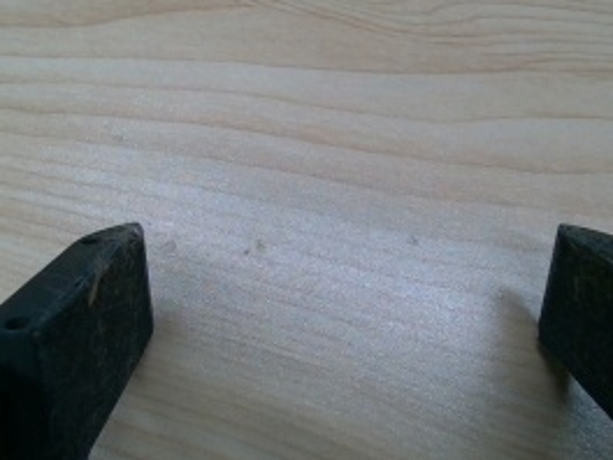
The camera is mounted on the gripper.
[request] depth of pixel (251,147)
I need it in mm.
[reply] Around 126 millimetres.
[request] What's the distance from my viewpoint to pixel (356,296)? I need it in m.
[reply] Around 0.109 metres.
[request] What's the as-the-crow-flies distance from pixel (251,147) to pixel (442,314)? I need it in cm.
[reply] Around 6.0 centimetres.
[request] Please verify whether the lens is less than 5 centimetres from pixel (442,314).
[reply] No.
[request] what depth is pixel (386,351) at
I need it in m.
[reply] Around 0.103 metres.
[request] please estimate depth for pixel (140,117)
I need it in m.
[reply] Around 0.129 metres.
